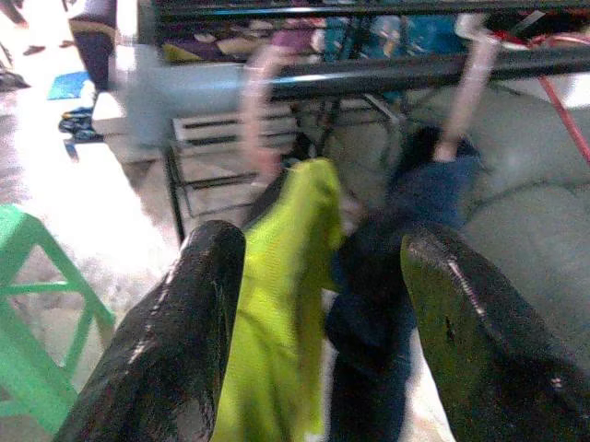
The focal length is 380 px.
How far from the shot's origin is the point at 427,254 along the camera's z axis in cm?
8.3

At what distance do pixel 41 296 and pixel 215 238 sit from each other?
3.710ft

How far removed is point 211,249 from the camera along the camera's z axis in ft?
0.26

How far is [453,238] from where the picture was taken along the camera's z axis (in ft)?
0.27

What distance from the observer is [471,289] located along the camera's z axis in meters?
0.07

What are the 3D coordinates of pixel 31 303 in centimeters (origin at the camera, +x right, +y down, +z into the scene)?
(-69.9, 20.9, 97.0)

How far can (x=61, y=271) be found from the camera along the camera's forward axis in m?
0.81

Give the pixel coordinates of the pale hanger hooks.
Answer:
(263,110)

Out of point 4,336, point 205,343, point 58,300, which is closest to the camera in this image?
point 205,343

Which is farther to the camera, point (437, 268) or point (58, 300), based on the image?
point (58, 300)

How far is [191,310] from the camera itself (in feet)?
0.21

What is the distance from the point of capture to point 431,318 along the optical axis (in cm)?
8.3

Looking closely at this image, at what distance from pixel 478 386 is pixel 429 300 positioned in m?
0.02

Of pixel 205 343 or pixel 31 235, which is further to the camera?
pixel 31 235

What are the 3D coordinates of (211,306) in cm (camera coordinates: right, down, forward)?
(-1.6, 1.5, 6.6)

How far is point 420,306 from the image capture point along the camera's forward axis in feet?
0.29

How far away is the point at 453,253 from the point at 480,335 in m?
0.02
